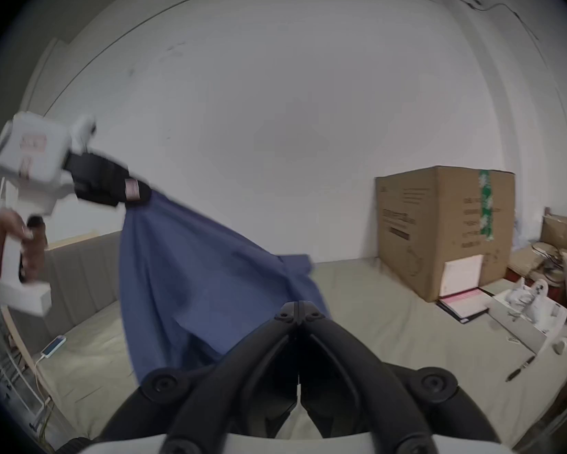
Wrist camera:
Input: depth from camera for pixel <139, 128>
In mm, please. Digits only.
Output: 1149
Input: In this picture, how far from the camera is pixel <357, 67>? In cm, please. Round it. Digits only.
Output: 96
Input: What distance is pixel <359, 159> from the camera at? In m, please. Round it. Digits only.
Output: 1.08
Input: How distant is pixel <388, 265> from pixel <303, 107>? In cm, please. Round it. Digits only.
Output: 106
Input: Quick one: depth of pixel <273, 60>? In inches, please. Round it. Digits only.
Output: 40
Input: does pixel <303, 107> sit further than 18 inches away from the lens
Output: yep
